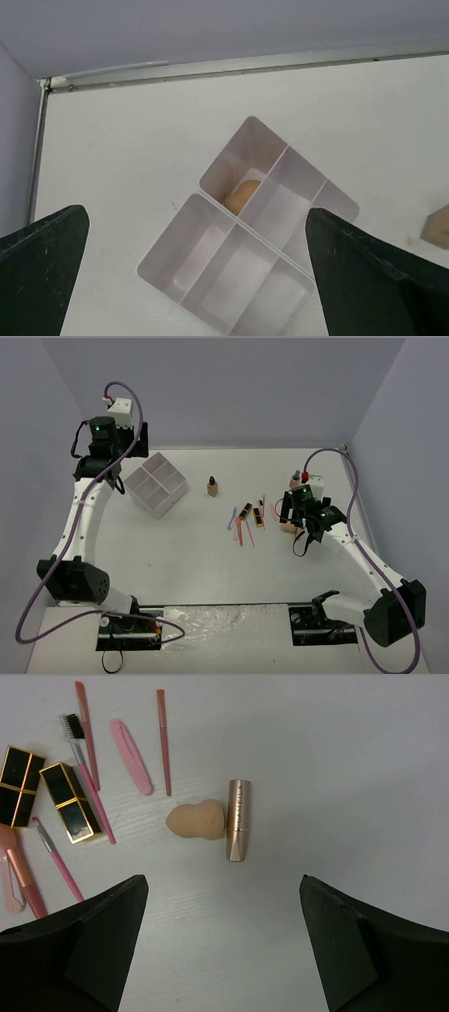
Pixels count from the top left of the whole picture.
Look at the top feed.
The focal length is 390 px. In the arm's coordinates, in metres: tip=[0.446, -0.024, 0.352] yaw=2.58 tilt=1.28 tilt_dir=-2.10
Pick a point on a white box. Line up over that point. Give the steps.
White box: at (244, 282)
Spot straight below the gripper: (232, 293)
Offset right in the picture ≈ 0.015 m
Offset up in the picture ≈ 0.012 m
Picture right, in the arm's axes = (cos(yaw), sin(yaw)) = (cos(2.58), sin(2.58)) = (-0.846, 0.533)
Picture up, in the arm's axes = (-sin(yaw), cos(yaw)) = (-0.533, -0.846)
Move = offset right × picture right + offset up × picture up = 0.015 × (-0.846, 0.533) + 0.012 × (-0.533, -0.846) = (-0.019, -0.002) m
New position = tip + move = (0.446, -0.024) + (-0.019, -0.002) = (0.427, -0.026) m
Distance to move = √((-0.019)² + (-0.002)²) = 0.019 m
Lined up to begin with (within 0.02 m)? 0.019 < 0.02, so yes
